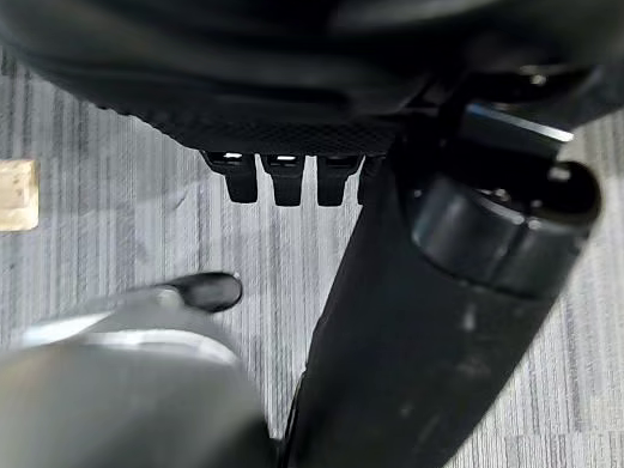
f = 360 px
* **farther object (pixel [441, 442] | pixel [83, 335]):** Pixel [83, 335]
* **d(pixel [586, 279], pixel [583, 450]):** 11.3 inches
* **viewer distance to pixel [8, 66]:** 24.2 inches
* **depth reading for pixel [82, 195]:** 23.5 inches
* **pixel [586, 279] camera distance:** 24.7 inches
* **pixel [151, 248] camera range:** 23.4 inches
* **viewer distance to pixel [583, 450]:** 23.2 inches
* **3D distance between pixel [8, 66] and pixel [441, 442]:** 32.2 inches
